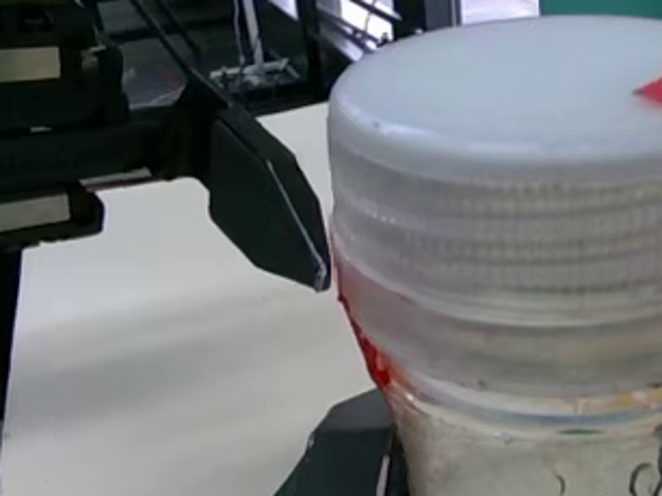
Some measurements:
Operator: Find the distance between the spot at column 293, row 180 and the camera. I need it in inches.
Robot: The spot at column 293, row 180 sits about 7.5 in away.
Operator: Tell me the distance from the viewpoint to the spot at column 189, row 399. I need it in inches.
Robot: Somewhere near 14.3 in.
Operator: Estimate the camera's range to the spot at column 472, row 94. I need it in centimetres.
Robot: Looks like 6.4 cm.
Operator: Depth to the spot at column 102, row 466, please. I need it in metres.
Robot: It's 0.329 m away.
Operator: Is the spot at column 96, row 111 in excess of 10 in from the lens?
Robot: Nope
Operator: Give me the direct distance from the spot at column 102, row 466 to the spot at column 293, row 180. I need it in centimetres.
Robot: I'd say 18.6 cm.
